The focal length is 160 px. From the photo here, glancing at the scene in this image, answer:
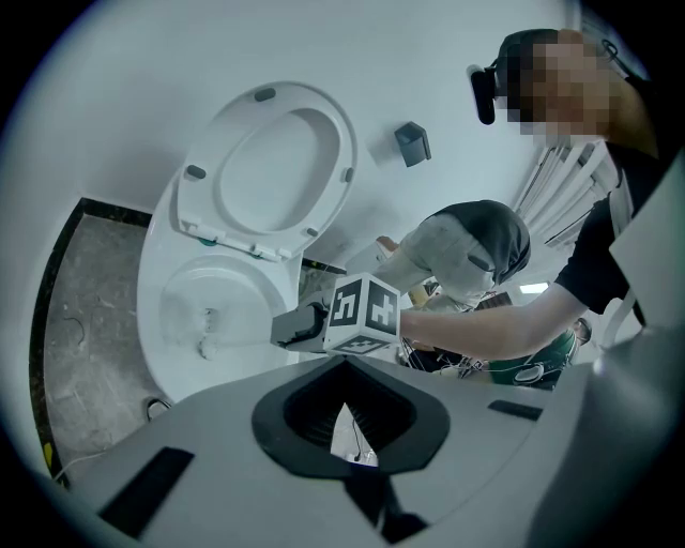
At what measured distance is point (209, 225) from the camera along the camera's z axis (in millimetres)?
309

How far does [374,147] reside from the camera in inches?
24.61

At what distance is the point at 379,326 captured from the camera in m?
0.158

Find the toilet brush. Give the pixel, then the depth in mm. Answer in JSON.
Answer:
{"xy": [239, 344], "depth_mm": 426}

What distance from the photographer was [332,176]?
0.371 metres

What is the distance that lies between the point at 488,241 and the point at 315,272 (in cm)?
117.1

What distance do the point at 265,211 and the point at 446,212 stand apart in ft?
2.110

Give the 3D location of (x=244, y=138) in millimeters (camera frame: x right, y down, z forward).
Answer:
(-184, -258, 230)

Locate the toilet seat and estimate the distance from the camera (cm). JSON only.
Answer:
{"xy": [274, 160], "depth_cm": 30.3}

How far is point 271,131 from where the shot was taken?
0.251m

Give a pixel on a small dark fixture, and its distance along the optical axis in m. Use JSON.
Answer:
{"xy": [410, 143], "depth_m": 0.552}

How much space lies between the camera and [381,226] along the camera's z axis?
1154mm

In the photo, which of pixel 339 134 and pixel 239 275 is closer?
pixel 339 134

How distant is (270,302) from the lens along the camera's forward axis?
476mm

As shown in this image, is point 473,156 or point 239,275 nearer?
point 239,275

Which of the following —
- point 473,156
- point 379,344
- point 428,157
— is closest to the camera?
point 379,344

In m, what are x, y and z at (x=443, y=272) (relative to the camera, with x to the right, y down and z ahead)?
(0.397, -0.003, 0.564)

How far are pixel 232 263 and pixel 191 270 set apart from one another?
0.370ft

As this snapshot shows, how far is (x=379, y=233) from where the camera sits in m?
1.233

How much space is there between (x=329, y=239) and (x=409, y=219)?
0.638m
